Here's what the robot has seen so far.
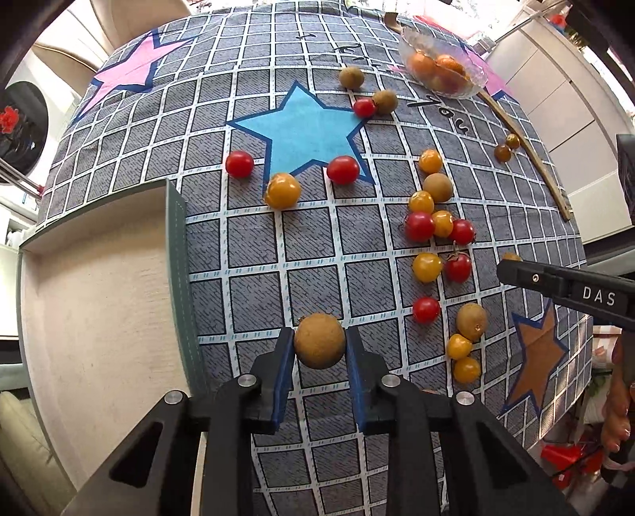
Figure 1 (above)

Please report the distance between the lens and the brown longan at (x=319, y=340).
10.4 centimeters
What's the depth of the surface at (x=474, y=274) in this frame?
18.0 centimeters
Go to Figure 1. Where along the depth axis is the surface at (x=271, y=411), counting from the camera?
6.4 centimeters
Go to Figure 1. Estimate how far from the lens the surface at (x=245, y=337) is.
15.1 centimeters
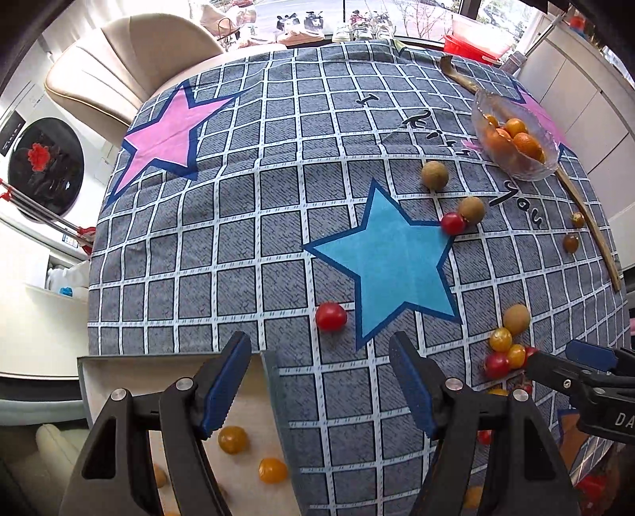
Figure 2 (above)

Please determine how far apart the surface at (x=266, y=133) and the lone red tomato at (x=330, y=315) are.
20.1 centimeters
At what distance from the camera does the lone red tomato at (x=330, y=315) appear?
16.1 centimeters
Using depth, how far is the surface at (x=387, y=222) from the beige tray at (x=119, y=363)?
28.5 centimeters
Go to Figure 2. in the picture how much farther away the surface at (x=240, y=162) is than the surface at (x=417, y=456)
7.4 centimeters
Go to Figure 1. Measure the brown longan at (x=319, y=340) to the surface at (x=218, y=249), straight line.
9.9 centimeters
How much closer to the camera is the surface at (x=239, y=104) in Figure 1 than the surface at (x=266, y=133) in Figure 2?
4.5 centimeters
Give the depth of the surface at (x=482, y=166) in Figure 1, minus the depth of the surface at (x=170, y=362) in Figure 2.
4.0 centimeters
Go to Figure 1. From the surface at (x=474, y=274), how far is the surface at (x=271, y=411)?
19.1 centimeters
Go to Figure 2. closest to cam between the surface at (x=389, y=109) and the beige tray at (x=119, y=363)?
the beige tray at (x=119, y=363)
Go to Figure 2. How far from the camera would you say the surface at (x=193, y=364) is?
16.6 centimeters
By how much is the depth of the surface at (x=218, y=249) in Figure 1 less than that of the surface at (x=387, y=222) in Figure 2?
3.5 centimeters
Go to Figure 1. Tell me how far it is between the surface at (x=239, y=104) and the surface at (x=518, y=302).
33.6 centimeters
